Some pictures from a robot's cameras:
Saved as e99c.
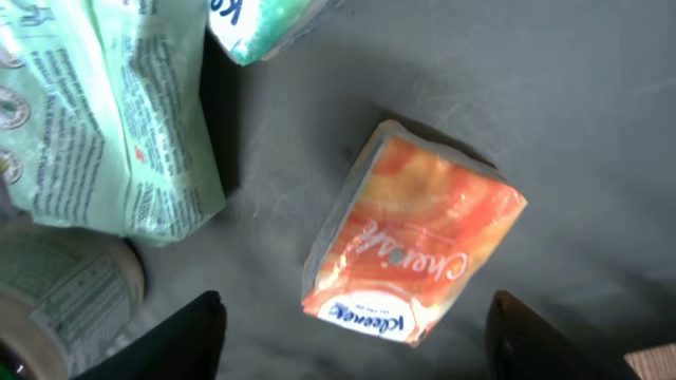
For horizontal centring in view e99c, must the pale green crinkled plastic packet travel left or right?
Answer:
right
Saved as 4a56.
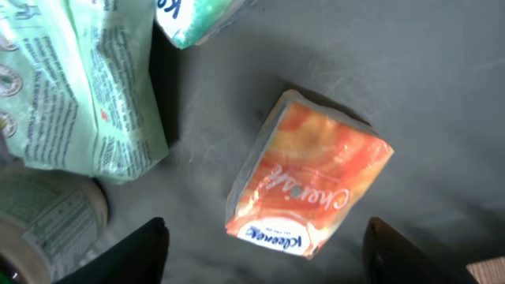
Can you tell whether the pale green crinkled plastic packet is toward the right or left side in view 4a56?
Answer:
left
